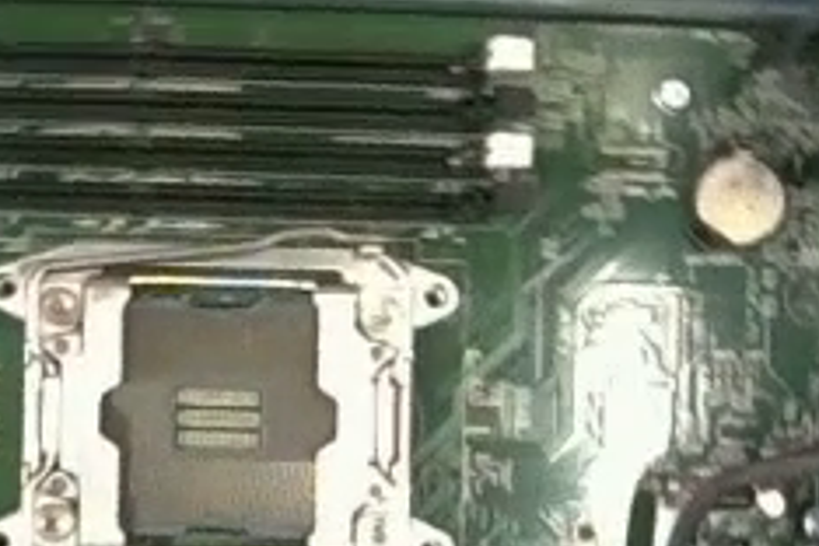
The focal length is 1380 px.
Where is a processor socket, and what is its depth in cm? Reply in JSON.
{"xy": [215, 390], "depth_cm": 30.2}
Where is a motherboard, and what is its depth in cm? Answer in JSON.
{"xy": [96, 432], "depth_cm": 29.6}
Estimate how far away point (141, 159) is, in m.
0.303
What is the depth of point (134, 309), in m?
0.302
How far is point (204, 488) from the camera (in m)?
0.301
